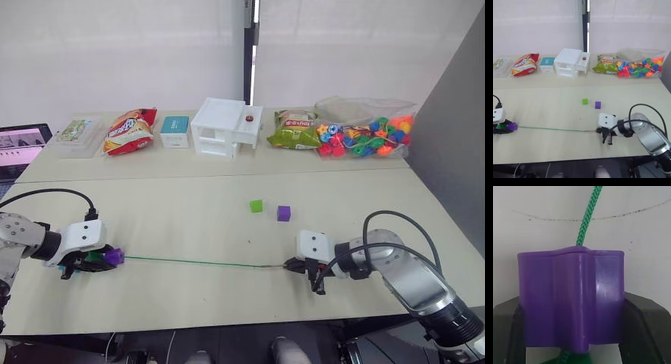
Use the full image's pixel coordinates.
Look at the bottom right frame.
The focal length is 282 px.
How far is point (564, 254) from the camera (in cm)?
8.4
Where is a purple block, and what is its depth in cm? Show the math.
Position in the image: (571, 297)
Edge pixels: (570, 247), (574, 352)
Size in the image = √((574 − 570)² + (352 − 247)²) = 105 px
Real size ≈ 3.1 cm
Distance from the camera = focal length × real size / size in the image = 282 × 3.1 / 105 = 8.3 cm
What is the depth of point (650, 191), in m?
0.103
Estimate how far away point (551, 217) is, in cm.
10.5
